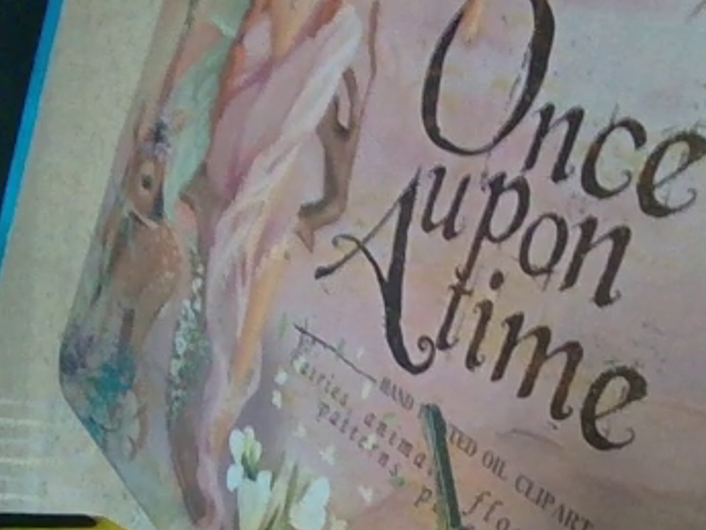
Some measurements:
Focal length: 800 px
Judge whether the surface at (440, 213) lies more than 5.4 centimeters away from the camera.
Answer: yes
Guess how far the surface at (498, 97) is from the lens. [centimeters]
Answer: The camera is 11.6 centimeters from the surface at (498, 97).
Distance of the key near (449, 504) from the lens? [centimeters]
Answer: The depth is 9.9 centimeters.
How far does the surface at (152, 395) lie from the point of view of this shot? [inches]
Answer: 7.4 inches or so.
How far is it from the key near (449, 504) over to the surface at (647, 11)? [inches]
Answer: The distance is about 2.6 inches.
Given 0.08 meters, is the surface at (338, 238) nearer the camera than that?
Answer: no
